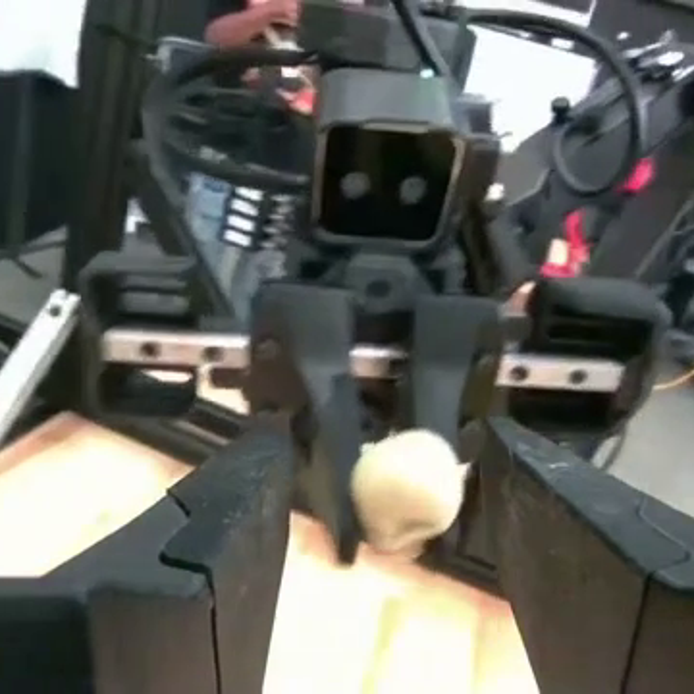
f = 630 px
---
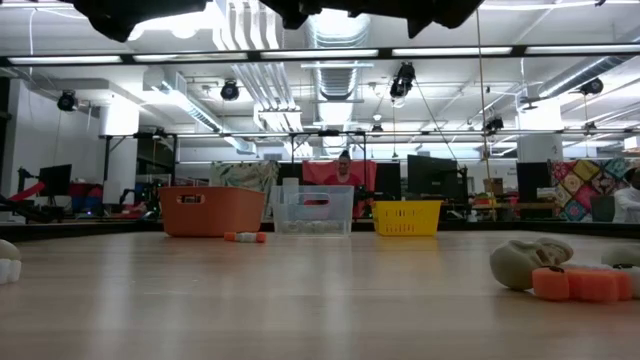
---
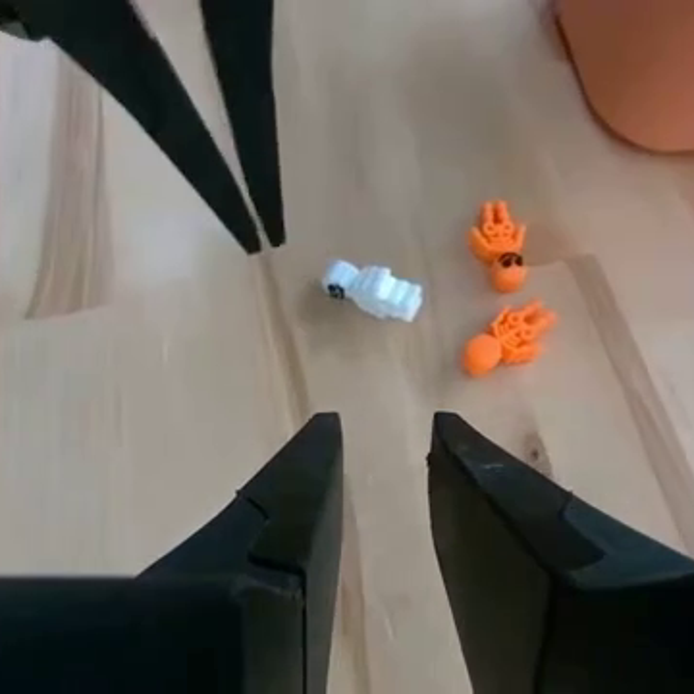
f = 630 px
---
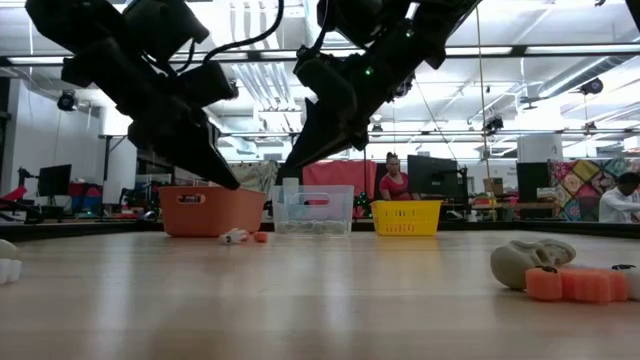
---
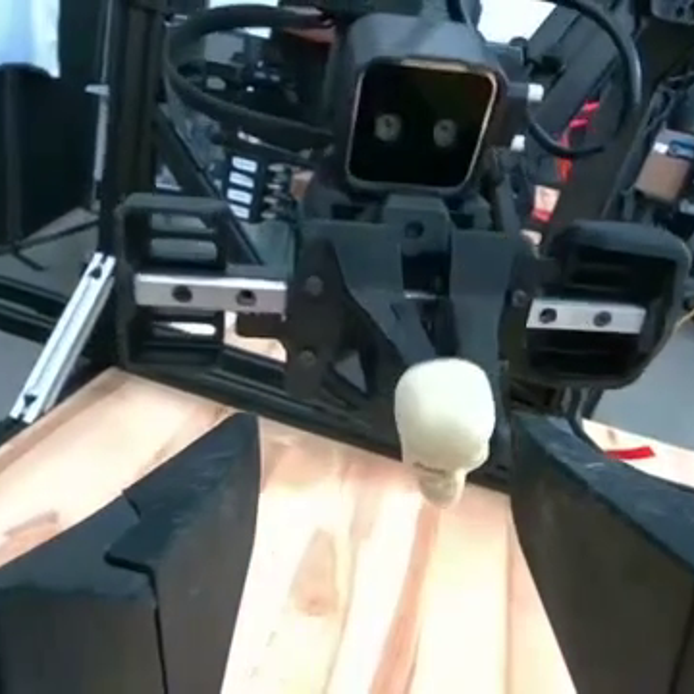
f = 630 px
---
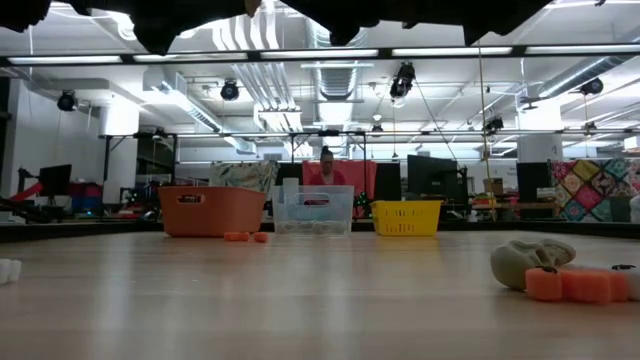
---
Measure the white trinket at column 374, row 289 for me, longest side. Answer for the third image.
approximately 1.4 inches
